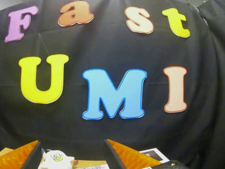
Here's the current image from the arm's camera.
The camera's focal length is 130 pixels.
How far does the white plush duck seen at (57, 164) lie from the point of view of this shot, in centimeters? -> 52 centimeters
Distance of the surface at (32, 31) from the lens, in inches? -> 29 inches
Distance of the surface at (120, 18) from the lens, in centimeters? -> 76 centimeters
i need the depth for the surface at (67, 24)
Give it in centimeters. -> 74 centimeters
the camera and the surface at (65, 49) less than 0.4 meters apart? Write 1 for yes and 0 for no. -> 0
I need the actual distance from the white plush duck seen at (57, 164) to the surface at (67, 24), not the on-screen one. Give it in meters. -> 0.95 meters
